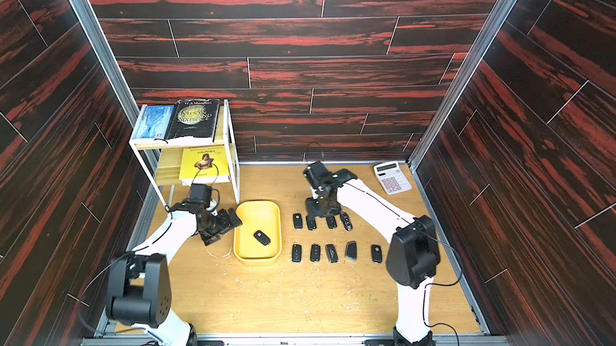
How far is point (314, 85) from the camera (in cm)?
95.3
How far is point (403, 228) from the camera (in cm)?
53.0
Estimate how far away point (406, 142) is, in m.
1.184
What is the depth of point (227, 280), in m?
0.894
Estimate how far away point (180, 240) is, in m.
0.582
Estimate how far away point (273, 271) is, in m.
0.917
